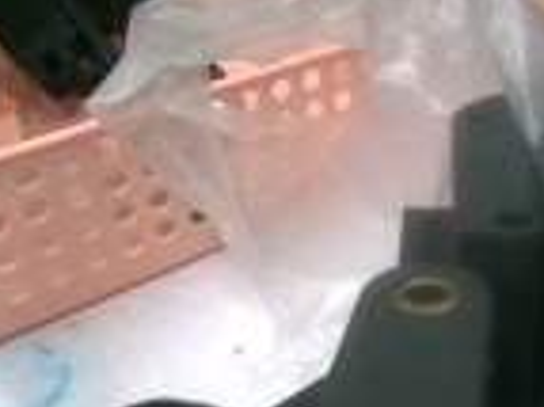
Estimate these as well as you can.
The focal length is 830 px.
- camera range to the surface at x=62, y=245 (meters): 0.34
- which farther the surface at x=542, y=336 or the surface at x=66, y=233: surface at x=66, y=233
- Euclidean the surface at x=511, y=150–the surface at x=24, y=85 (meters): 0.30
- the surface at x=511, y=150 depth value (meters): 0.10
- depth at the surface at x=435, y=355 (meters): 0.06
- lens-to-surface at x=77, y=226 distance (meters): 0.34
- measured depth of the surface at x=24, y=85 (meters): 0.36
